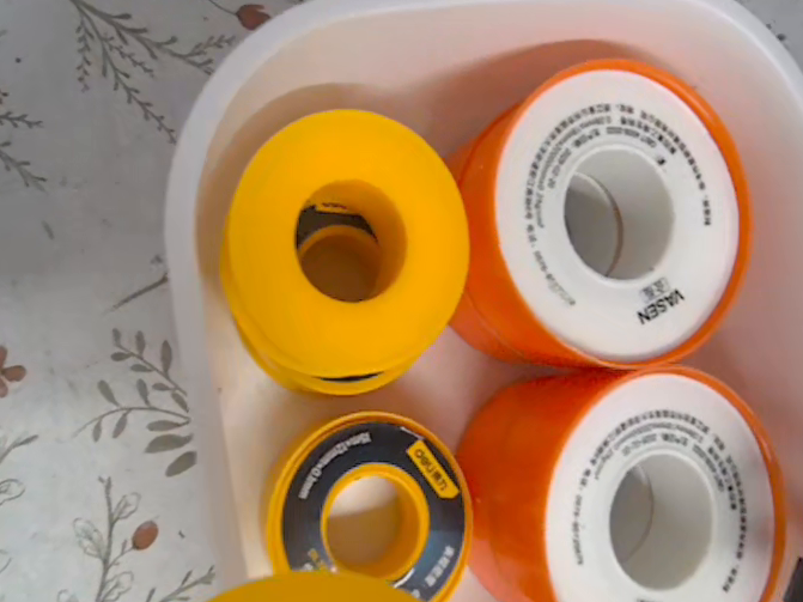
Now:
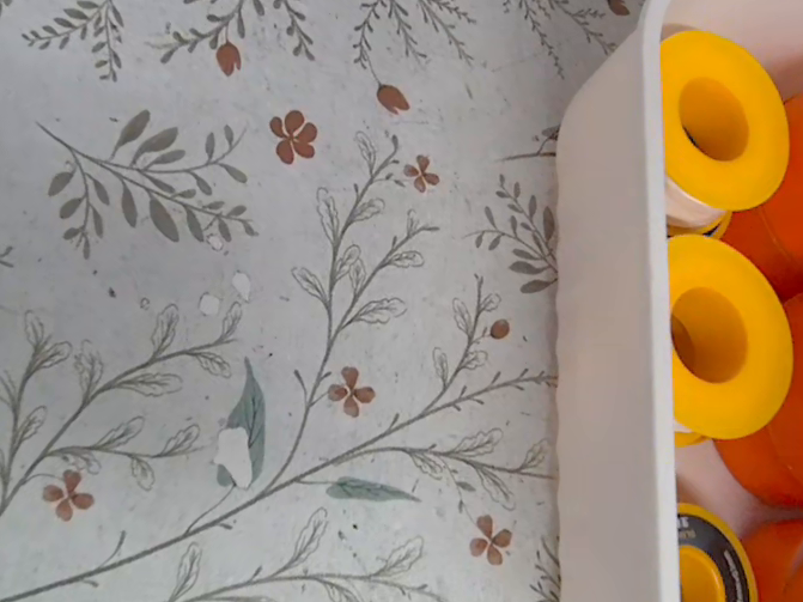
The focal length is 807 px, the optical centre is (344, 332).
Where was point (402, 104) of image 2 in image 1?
out of view
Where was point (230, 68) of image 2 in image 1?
out of view
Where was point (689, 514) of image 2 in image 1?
out of view
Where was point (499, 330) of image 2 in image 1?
[154, 534]
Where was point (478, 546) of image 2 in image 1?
out of view
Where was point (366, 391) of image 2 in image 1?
out of view
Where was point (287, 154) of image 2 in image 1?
out of view
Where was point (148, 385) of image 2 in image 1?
out of view
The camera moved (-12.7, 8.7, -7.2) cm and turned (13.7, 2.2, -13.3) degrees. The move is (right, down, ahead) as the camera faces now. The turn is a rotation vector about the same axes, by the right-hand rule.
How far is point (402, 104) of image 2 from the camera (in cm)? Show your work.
Same point in image 1: out of view, so can't triangulate
Estimated depth ≈ 27.5 cm
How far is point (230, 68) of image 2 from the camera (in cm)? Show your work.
Same point in image 1: out of view, so can't triangulate
Estimated depth ≈ 25.7 cm
